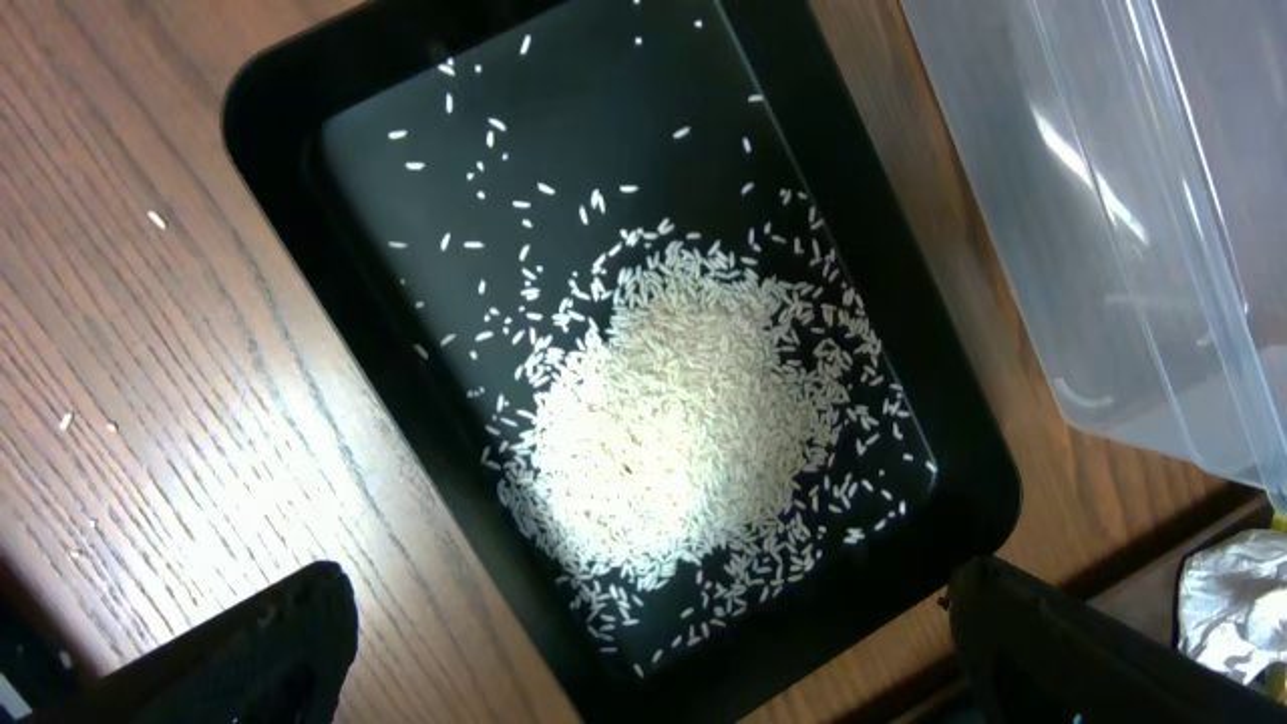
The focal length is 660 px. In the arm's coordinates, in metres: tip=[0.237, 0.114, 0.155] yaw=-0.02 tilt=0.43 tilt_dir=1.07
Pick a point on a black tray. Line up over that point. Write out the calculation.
Black tray: at (383, 43)
Going straight down, the gripper lands at: (560, 418)
Error right in the image ≈ -0.059 m
Error up in the image ≈ 0.127 m
Image right, in the arm's axes = (cos(yaw), sin(yaw)) = (cos(-0.02), sin(-0.02)) = (1.000, -0.020)
Image up, in the arm's axes = (-sin(yaw), cos(yaw)) = (0.020, 1.000)
Move = error right · image right + error up · image up = -0.059 · (1.000, -0.020) + 0.127 · (0.020, 1.000) = (-0.056, 0.128) m
New position = tip + move = (0.237, 0.114) + (-0.056, 0.128) = (0.181, 0.242) m
Length of the move = √((-0.056)² + 0.128²) = 0.140 m
Lined up already (within 0.02 m)? 0.140 ≥ 0.02, so no
